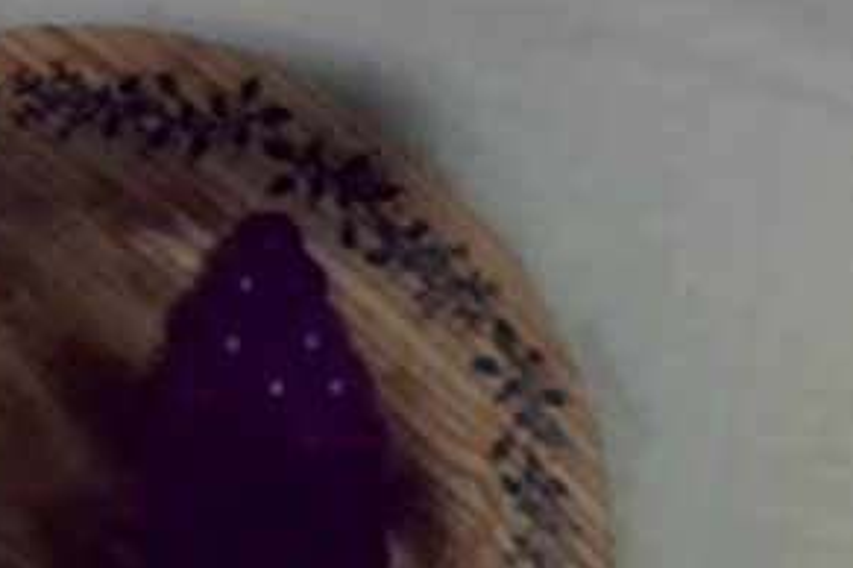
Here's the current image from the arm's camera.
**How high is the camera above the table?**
12.2 inches

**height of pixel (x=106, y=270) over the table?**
0.0 inches

